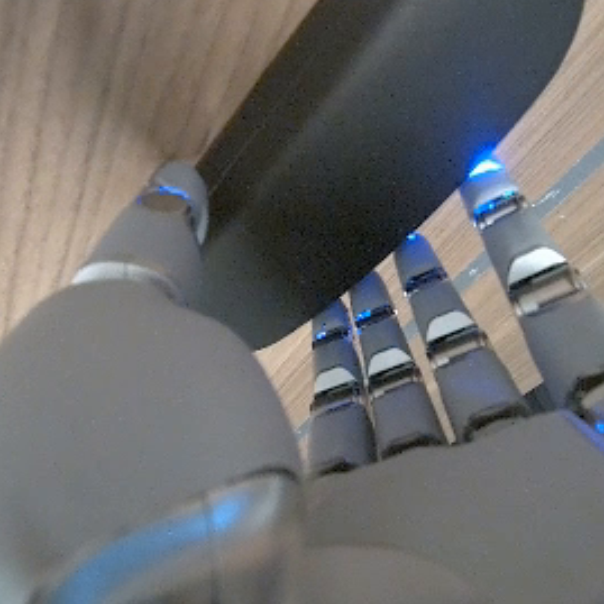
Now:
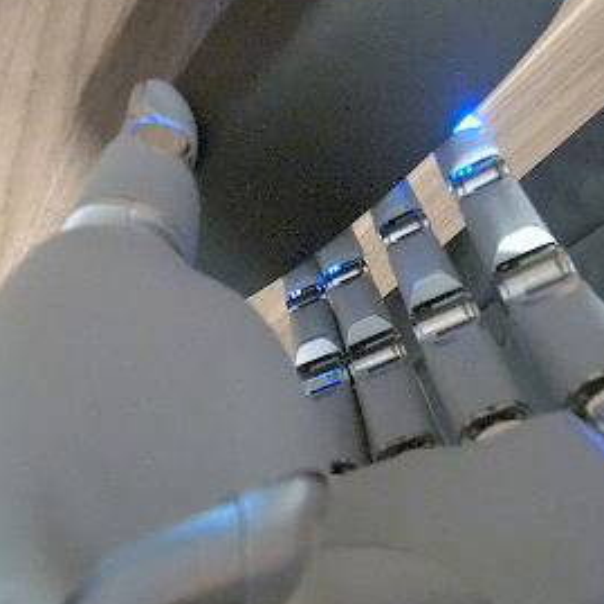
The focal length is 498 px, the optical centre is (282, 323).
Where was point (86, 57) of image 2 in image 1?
hidden
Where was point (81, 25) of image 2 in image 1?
hidden
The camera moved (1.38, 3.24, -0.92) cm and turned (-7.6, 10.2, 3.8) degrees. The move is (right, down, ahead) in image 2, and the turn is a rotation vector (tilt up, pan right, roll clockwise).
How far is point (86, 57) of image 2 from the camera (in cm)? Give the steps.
In image 1: hidden, so can't triangulate
Estimated depth ≈ 18.1 cm
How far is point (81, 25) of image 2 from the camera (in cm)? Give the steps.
In image 1: hidden, so can't triangulate
Estimated depth ≈ 17.1 cm
